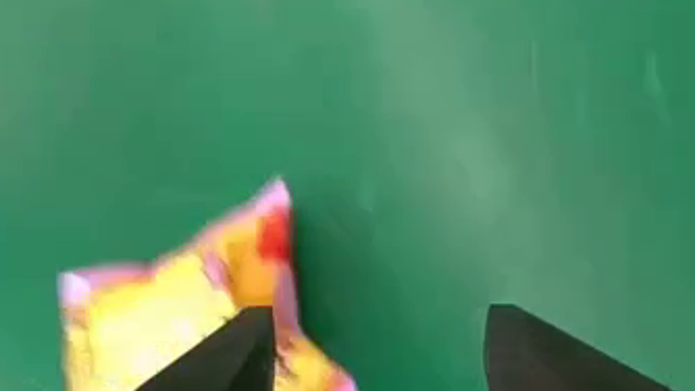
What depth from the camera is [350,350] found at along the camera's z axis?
6.97 inches

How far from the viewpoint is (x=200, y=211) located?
0.683 ft

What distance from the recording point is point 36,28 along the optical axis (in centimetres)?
26.5

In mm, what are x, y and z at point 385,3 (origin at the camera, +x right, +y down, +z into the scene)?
(12, -62, 222)

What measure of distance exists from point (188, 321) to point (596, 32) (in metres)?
0.140

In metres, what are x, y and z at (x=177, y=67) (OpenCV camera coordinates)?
(-0.059, -0.045, 0.235)

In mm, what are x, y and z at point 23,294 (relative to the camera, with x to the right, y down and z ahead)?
(-105, 32, 213)

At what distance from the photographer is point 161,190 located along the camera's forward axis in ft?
0.707

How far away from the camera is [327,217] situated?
195 millimetres

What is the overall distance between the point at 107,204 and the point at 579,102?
0.149 meters

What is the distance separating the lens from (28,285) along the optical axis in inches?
8.44

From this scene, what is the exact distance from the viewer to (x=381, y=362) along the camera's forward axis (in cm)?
17.3

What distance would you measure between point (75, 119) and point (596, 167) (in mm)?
174

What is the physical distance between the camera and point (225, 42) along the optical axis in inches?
9.22

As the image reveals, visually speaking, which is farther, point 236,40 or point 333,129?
point 236,40

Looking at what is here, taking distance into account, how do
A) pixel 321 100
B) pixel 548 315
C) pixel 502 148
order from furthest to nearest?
1. pixel 321 100
2. pixel 502 148
3. pixel 548 315

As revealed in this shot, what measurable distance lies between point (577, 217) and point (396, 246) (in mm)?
48

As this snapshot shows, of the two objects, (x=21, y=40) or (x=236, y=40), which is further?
(x=21, y=40)

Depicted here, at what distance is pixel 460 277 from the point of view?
0.581 feet

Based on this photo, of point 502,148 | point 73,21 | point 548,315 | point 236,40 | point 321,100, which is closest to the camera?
point 548,315

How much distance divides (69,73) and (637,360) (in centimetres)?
21.2

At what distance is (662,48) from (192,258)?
0.141 m

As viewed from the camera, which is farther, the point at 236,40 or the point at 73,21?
the point at 73,21
